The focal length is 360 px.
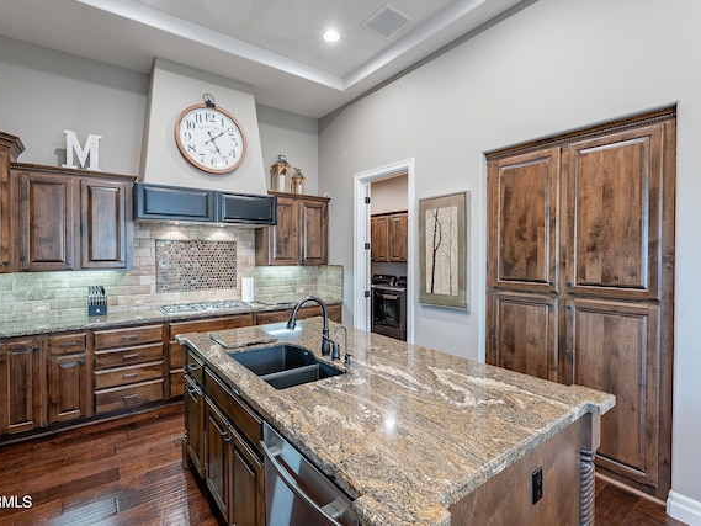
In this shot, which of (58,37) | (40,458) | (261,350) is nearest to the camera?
(261,350)

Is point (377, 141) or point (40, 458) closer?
point (40, 458)

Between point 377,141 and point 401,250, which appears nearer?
point 377,141

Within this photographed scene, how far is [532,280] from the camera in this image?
2.74m

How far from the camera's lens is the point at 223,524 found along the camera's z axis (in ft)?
6.50

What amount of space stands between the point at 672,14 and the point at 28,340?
4.82 metres

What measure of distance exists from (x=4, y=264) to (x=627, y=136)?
14.7 feet

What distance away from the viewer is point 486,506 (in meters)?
1.06

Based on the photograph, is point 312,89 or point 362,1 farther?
point 312,89

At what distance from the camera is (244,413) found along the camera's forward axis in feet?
4.98

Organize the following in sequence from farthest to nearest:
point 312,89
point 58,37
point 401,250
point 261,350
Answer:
1. point 401,250
2. point 312,89
3. point 58,37
4. point 261,350

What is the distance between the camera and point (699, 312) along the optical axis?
2.03 m

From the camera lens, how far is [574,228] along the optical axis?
2.51 metres

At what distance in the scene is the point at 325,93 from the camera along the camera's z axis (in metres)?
4.23

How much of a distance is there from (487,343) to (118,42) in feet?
13.6

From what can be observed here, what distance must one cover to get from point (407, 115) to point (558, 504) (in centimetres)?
334

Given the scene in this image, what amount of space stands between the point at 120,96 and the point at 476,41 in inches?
136

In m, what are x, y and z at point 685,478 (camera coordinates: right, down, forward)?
(1.86, 1.20, 2.08)

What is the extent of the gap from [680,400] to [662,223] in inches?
39.5

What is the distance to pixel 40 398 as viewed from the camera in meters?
2.80

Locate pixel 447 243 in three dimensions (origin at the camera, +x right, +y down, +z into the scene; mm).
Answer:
(868, -177, 3287)

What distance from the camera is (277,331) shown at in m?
2.49

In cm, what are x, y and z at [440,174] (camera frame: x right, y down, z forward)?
(82, -82, 337)
